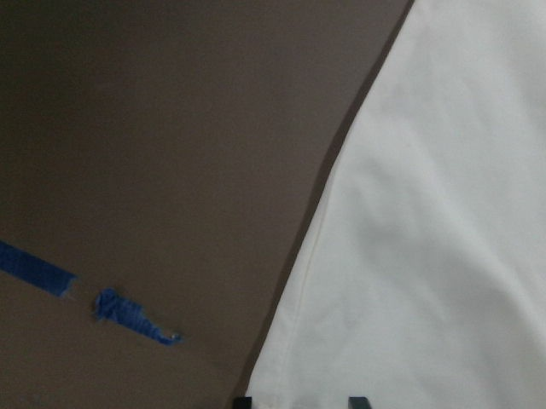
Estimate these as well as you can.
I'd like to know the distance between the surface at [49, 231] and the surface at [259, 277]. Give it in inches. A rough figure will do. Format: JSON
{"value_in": 3}

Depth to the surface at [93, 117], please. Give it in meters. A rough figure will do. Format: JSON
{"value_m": 0.16}

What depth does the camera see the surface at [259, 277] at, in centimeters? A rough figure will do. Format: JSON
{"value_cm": 17}

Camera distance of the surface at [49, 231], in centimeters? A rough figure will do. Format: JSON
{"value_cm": 16}

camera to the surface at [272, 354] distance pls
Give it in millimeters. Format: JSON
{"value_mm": 169}

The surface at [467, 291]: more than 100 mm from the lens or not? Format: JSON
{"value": true}

